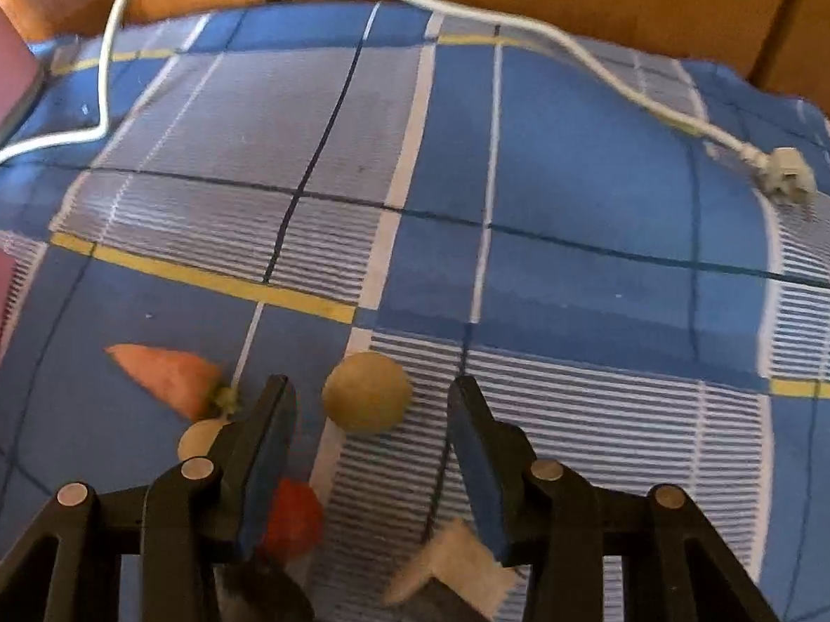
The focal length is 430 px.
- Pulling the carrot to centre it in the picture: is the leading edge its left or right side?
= right
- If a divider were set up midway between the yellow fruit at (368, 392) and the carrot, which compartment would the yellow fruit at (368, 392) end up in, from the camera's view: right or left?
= right
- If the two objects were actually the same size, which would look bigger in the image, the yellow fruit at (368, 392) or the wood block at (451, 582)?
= the wood block
